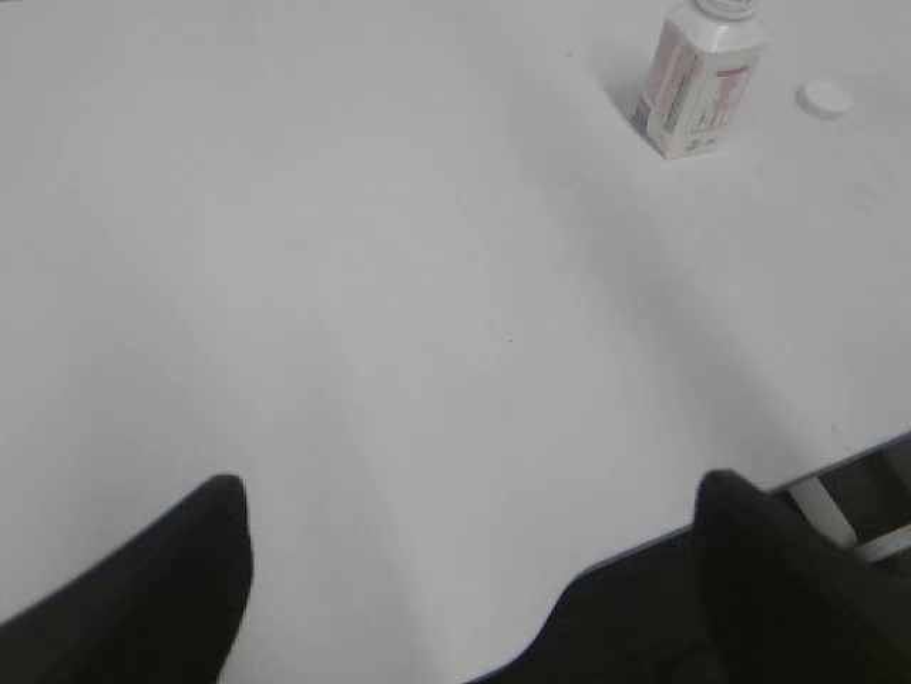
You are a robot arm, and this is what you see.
(1) What translation of the gripper, in its own frame, lands the fingertips on the bottle?
[A] right: 16.4 centimetres / up: 7.9 centimetres / forward: 40.1 centimetres [B] left: 16.4 centimetres / down: 7.9 centimetres / forward: 40.1 centimetres [C] right: 16.4 centimetres / down: 7.9 centimetres / forward: 40.1 centimetres [D] left: 16.4 centimetres / up: 7.9 centimetres / forward: 40.1 centimetres
Solution: [A] right: 16.4 centimetres / up: 7.9 centimetres / forward: 40.1 centimetres
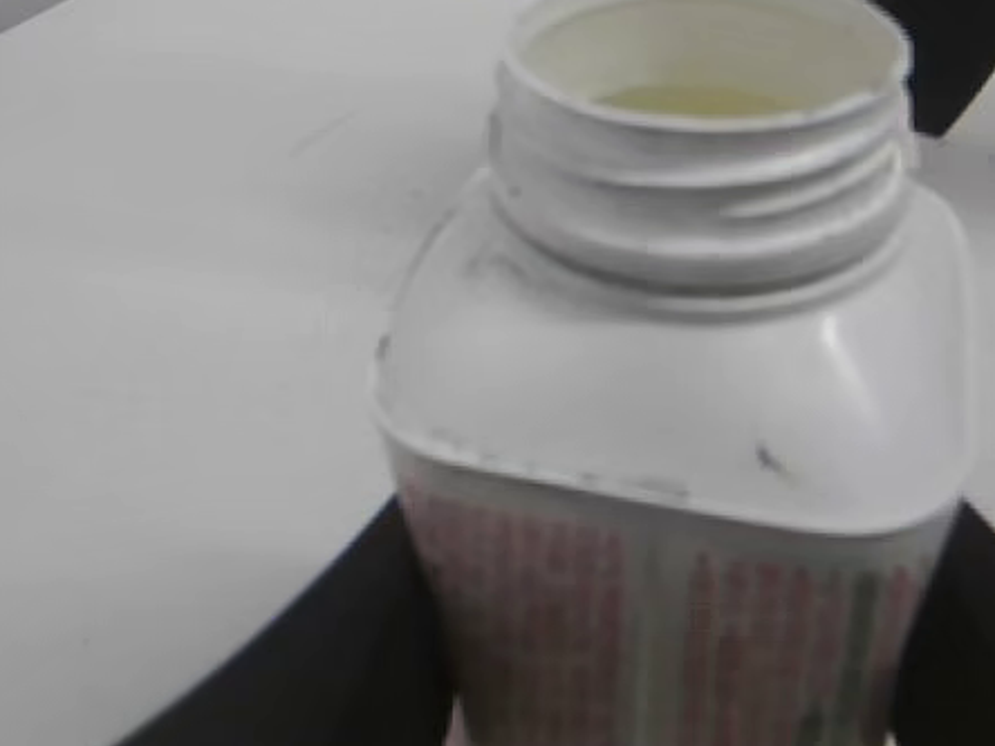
(2) What translation of the gripper, in its own frame, lands the fingertips on the bottle?
[A] left: 0.1 centimetres / up: 3.4 centimetres / back: 1.9 centimetres [B] left: 0.1 centimetres / down: 3.4 centimetres / back: 1.9 centimetres
Solution: [A] left: 0.1 centimetres / up: 3.4 centimetres / back: 1.9 centimetres
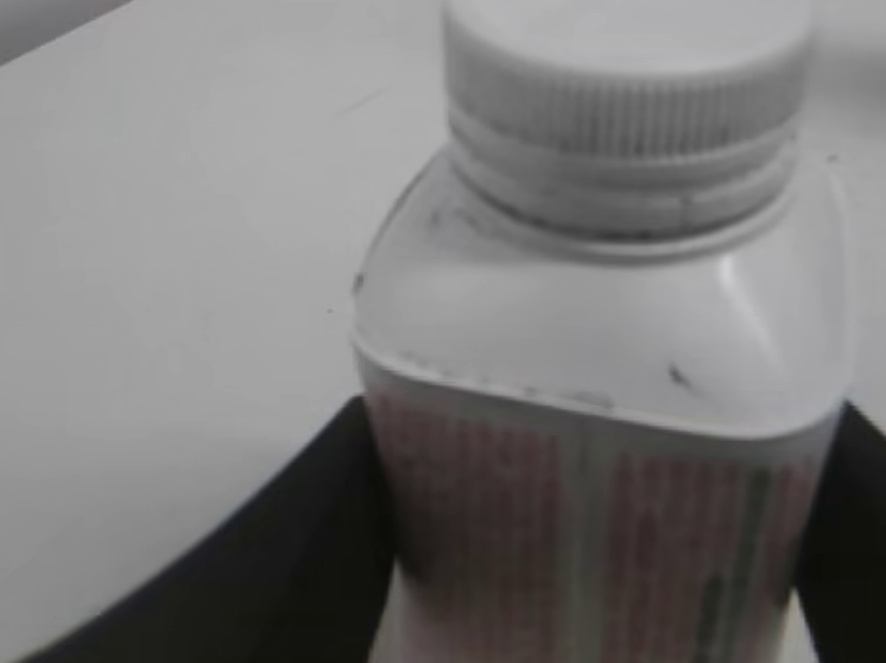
(3) What translation of the gripper, in its own frame, lands the fingertips on the bottle?
[A] left: 0.4 centimetres / down: 2.6 centimetres / back: 2.5 centimetres [B] left: 0.4 centimetres / up: 2.6 centimetres / back: 2.5 centimetres
Solution: [B] left: 0.4 centimetres / up: 2.6 centimetres / back: 2.5 centimetres
